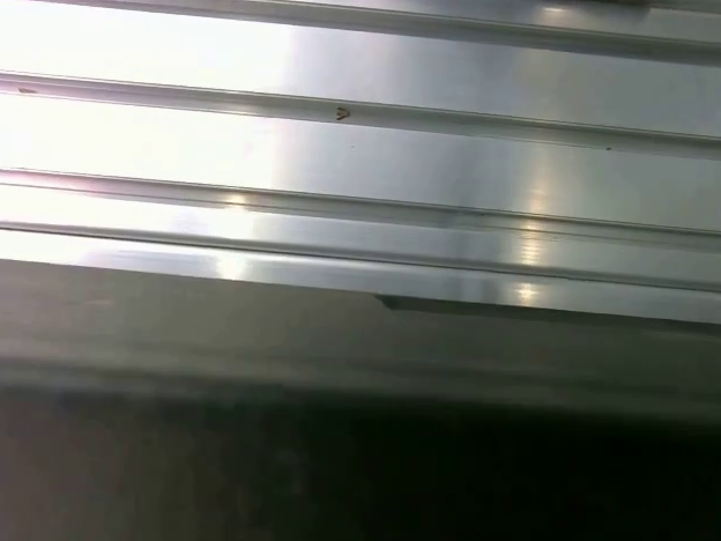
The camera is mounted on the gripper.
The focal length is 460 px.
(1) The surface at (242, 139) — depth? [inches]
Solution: 7.7
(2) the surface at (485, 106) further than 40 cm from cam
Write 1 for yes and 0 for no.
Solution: 0
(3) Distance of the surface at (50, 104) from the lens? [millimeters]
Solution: 194
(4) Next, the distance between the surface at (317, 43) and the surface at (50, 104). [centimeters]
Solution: 11.7
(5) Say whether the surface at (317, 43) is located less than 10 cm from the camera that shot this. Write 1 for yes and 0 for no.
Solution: 0
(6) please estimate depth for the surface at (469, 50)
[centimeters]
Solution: 19.6
